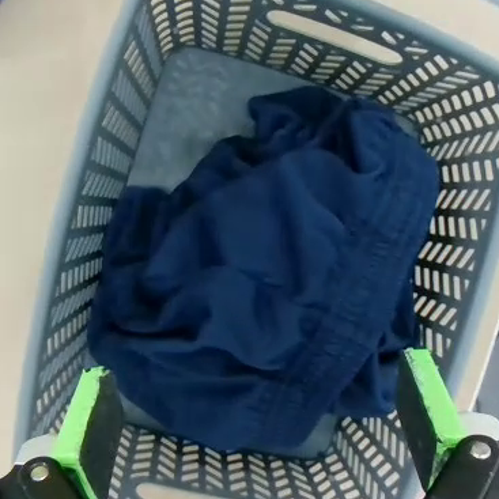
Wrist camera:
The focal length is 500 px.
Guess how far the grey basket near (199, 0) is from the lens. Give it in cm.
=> Approximately 25 centimeters.
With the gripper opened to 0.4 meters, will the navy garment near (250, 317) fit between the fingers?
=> Yes.
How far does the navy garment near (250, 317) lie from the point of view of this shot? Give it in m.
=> Approximately 0.23 meters.
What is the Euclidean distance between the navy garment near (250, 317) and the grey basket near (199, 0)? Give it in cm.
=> Approximately 18 centimeters.
